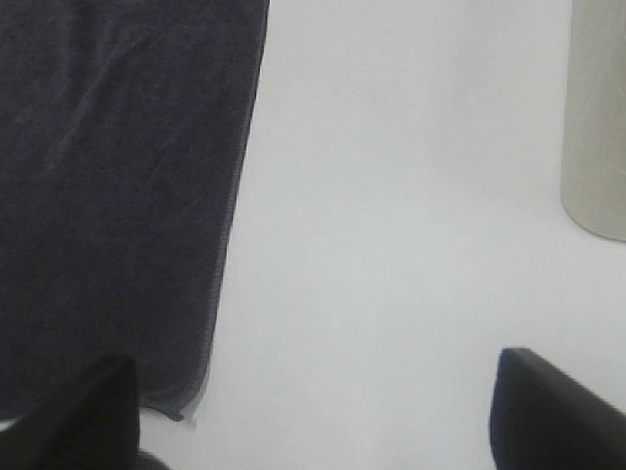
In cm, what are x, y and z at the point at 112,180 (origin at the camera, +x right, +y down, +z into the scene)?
(-13.5, -3.7, 41.6)

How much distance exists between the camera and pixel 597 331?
36.0 cm

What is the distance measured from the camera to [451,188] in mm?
416

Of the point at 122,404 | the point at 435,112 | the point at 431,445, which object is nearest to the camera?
the point at 122,404

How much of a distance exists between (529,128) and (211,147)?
22.7 centimetres

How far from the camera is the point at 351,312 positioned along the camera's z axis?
1.203 ft

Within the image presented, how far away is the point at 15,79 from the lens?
46.7 centimetres

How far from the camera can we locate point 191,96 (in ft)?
1.499

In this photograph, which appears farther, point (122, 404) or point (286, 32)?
point (286, 32)

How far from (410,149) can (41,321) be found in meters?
0.262

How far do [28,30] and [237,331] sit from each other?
0.317m

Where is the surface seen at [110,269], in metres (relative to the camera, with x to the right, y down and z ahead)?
(-0.124, 0.021, 0.378)

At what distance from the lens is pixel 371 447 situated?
0.325 metres

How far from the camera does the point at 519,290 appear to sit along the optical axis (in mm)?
375

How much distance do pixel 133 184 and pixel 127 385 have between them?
32.0 centimetres

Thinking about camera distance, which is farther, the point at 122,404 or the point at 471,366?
the point at 471,366

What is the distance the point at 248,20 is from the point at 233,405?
0.314m

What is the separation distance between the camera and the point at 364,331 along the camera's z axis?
0.361 m

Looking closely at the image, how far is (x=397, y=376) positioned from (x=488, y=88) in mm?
240

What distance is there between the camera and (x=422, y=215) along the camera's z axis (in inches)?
15.91

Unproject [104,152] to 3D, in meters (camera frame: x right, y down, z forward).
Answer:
(-0.145, -0.057, 0.430)

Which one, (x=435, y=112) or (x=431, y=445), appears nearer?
(x=431, y=445)

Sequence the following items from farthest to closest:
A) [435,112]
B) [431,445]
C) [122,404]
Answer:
[435,112] → [431,445] → [122,404]
